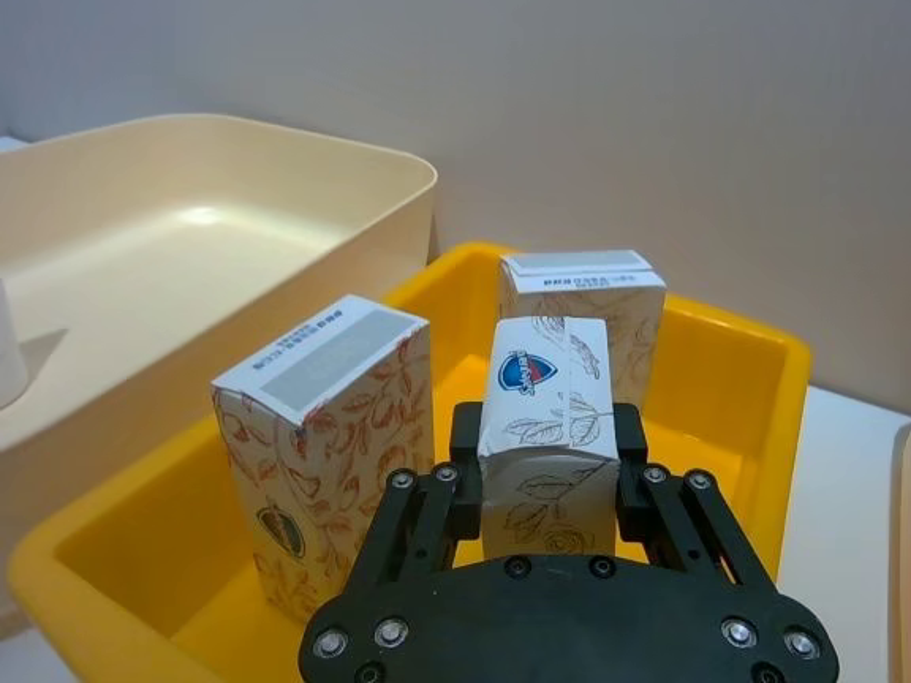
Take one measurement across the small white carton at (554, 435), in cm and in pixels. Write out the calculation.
True size ≈ 3.3 cm
Edges: (479, 438), (615, 433)
Apparent size = sqrt((615 - 479)^2 + (438 - 433)^2) = 136 px
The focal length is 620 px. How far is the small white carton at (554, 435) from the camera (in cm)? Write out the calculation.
Distance from the camera = focal length * true size / apparent size = 620 * 3.3 / 136 = 15.0 cm
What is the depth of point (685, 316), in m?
0.29
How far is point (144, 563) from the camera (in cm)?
18.6
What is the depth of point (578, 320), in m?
0.18
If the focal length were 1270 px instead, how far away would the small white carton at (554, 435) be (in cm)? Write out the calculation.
Distance from the camera = focal length * true size / apparent size = 1270 * 3.3 / 136 = 30.8 cm
